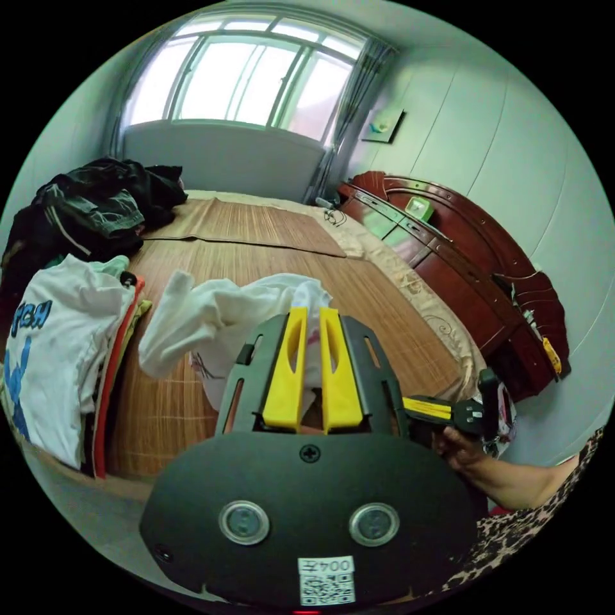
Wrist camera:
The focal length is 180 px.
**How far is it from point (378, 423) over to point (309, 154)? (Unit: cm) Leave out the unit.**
254.2

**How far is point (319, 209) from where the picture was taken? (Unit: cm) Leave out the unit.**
153.1

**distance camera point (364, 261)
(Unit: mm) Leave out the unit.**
1014

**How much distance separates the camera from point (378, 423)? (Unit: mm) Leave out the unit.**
58

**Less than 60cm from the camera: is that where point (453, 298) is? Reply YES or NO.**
NO

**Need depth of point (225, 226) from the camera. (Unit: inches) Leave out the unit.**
30.4

